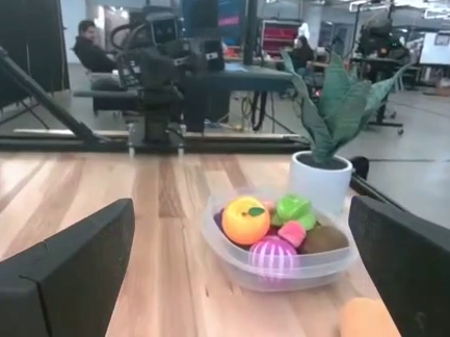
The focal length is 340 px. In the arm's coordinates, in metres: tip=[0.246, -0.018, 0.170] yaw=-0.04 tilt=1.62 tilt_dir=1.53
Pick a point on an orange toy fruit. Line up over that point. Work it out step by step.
Orange toy fruit: pixel (245, 216)
Spot straight below the gripper: below the image
Gap right in the image ≈ 0.038 m
Gap up in the image ≈ 0.219 m
Image right, in the arm's axes = (cos(yaw), sin(yaw)) = (cos(-0.04), sin(-0.04)) = (0.999, -0.040)
Image up, in the arm's axes = (-sin(yaw), cos(yaw)) = (0.040, 0.999)
Move = gap right · image right + gap up · image up = 0.038 · (0.999, -0.040) + 0.219 · (0.040, 0.999) = (0.047, 0.217) m
New position = tip + move = (0.246, -0.018) + (0.047, 0.217) = (0.293, 0.199) m
Length of the move = √(0.047² + 0.217²) = 0.222 m
Lined up before the move (within 0.02 m)? 0.222 ≥ 0.02, so no
